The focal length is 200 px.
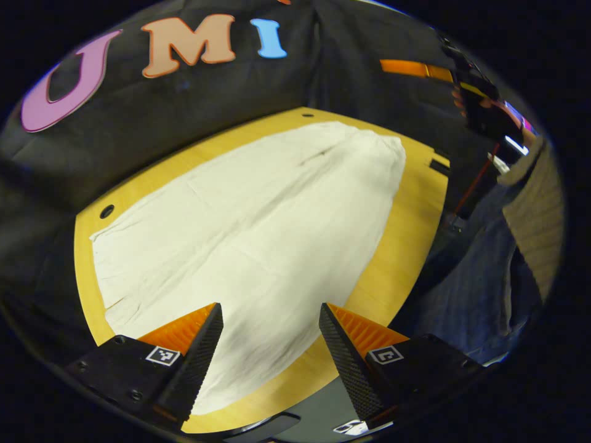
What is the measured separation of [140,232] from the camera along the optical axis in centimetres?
30.3

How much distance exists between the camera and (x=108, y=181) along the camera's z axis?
37.8cm

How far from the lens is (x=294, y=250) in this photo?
0.964 feet

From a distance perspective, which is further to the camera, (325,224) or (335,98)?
(335,98)

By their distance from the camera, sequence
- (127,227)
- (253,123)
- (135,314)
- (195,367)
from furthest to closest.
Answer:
(253,123) > (127,227) > (135,314) > (195,367)

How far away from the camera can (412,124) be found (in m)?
0.73

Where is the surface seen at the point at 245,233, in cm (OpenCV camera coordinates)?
(-8.2, 2.2, 31.3)

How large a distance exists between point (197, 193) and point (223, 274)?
0.728 ft

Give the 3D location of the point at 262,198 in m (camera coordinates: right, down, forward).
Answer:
(-0.062, -0.050, 0.368)

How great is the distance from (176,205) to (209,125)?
1.284 feet

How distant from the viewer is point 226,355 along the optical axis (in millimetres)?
179

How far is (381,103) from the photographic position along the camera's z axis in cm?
71.5

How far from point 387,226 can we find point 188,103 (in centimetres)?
65.5

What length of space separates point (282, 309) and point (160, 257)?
0.22 metres

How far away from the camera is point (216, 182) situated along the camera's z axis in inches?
15.84

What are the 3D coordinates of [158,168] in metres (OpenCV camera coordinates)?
(-0.401, -0.183, 0.463)

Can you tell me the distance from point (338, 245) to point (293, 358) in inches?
7.76

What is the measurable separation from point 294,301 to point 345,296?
70 millimetres

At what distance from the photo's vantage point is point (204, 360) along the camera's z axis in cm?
7.3

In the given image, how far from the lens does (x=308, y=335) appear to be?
20.8 centimetres

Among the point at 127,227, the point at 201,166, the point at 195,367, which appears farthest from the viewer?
the point at 201,166

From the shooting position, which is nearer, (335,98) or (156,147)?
(156,147)

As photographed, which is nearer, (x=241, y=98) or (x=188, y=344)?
(x=188, y=344)
